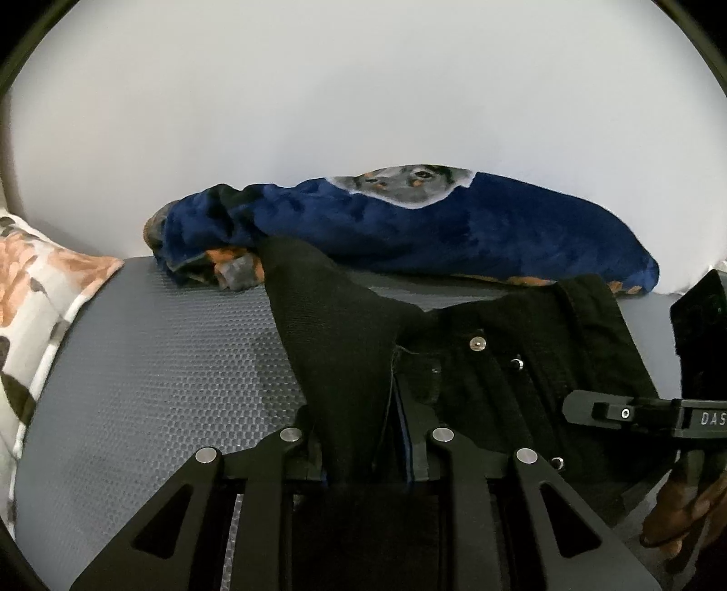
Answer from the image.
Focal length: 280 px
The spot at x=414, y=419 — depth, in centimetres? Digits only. 9
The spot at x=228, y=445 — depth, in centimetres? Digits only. 15
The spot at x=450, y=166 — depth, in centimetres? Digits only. 30
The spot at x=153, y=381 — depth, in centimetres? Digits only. 17
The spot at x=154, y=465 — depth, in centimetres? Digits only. 13
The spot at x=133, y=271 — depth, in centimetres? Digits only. 26
